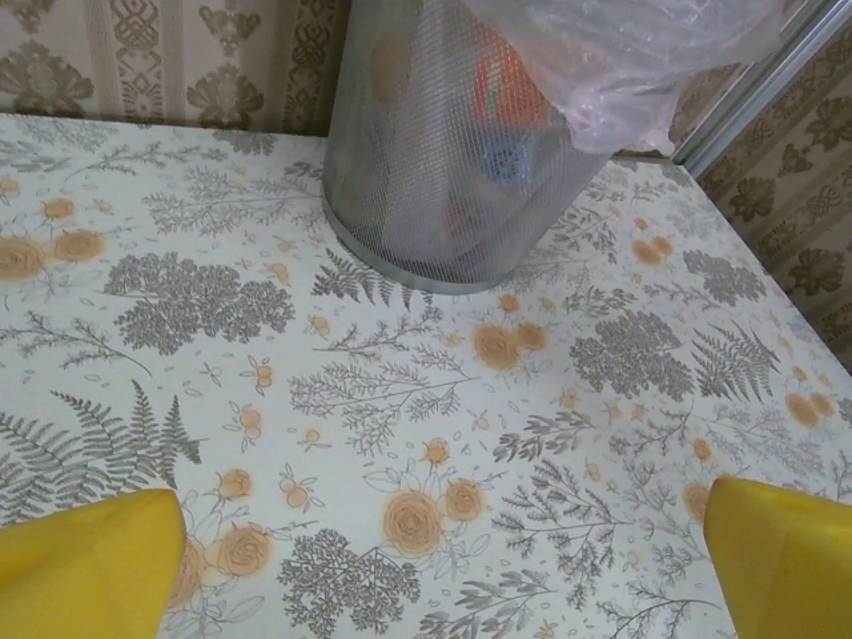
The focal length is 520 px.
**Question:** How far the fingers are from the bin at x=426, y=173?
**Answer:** 12.1 inches

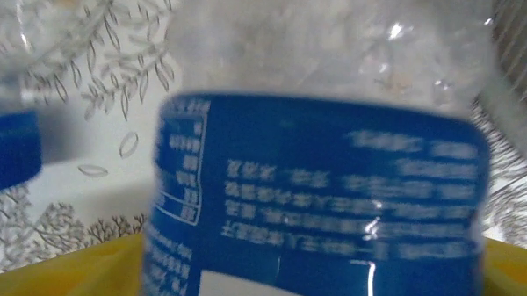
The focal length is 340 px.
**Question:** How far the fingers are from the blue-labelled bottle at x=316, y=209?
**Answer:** 1.8 inches

